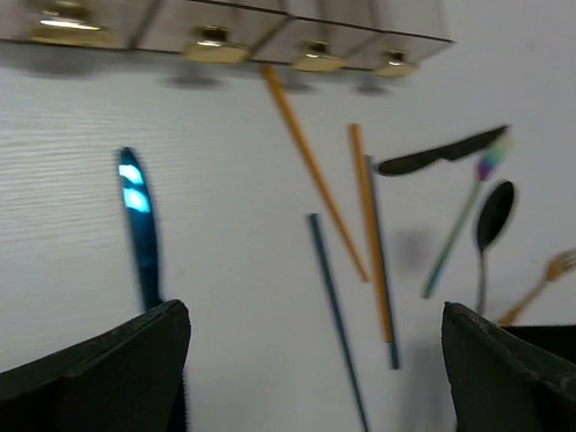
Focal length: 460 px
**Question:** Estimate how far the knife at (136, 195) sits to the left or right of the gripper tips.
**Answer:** Around 11.5 centimeters to the left.

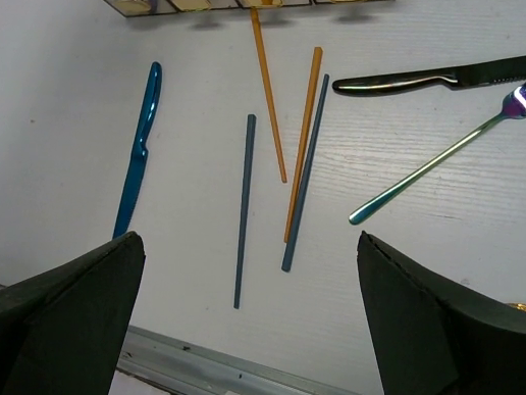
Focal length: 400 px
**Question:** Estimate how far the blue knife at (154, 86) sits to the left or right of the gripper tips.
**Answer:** Around 12.1 centimeters to the left.

